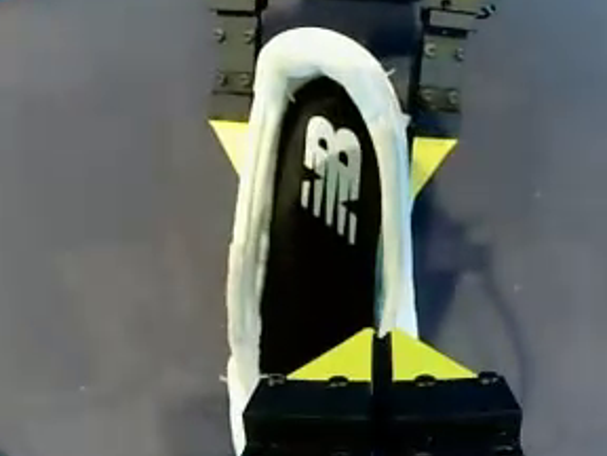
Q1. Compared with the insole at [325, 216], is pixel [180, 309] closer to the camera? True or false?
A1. False

